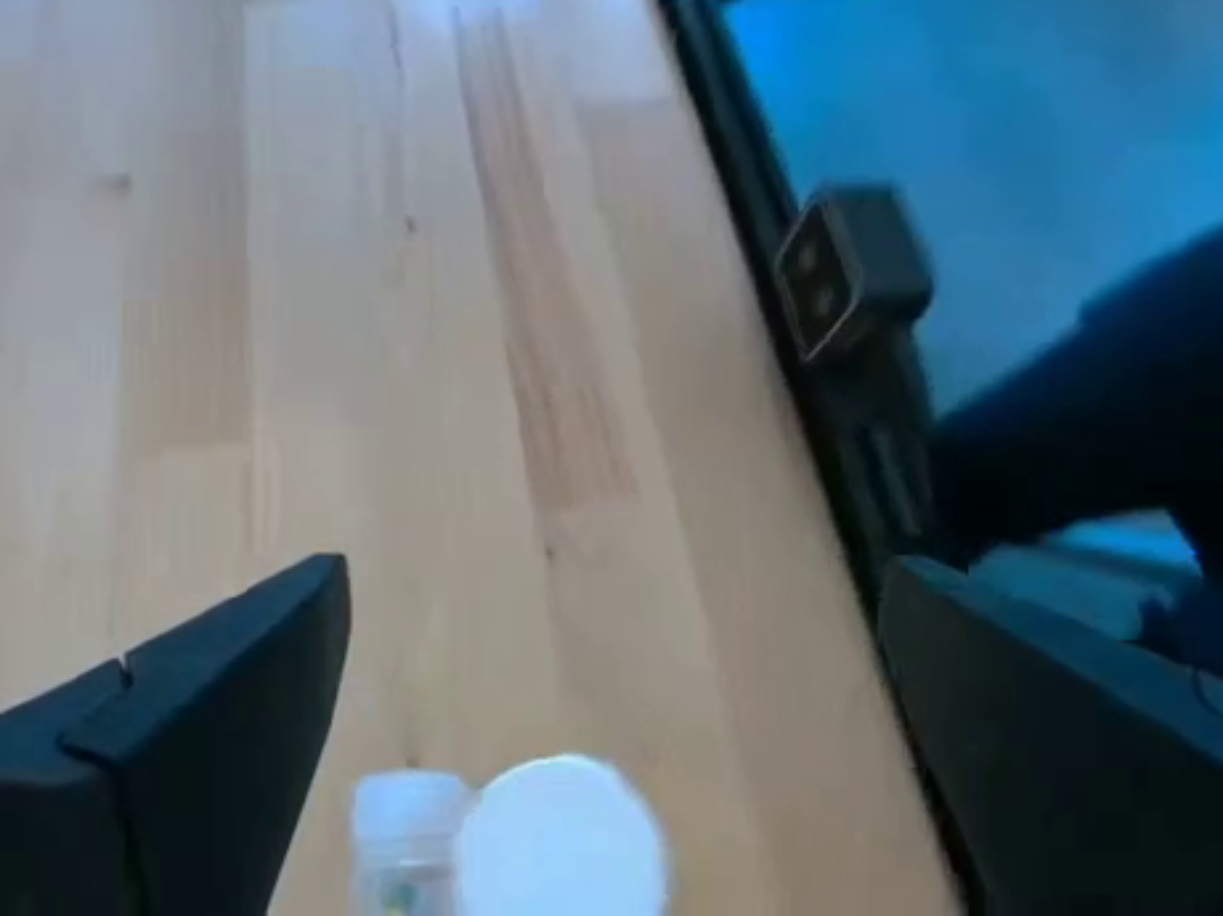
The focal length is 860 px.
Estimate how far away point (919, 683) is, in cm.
9.5
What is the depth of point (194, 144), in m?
0.36
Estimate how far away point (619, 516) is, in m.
0.29
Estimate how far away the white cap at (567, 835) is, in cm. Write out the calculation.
Physical size ≈ 4.4 cm
Edge pixels: (460, 835), (661, 835)
Apparent size = 661 - 460 = 201 px
Distance = focal length · physical size / apparent size = 860 · 4.4 / 201 = 18.8 cm
